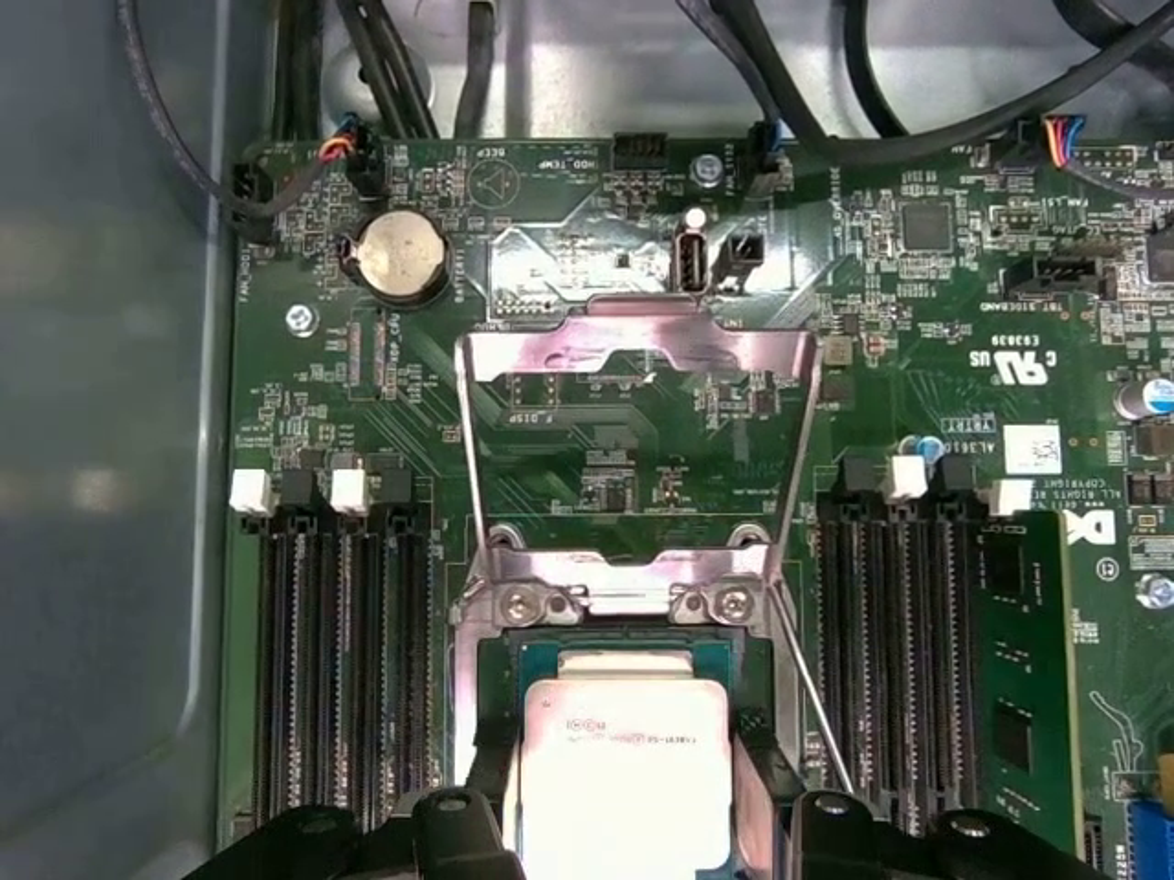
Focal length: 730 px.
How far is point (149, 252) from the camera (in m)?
0.141
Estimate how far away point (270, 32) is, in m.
0.189
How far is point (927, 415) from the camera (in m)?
0.167
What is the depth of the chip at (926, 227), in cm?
18.2
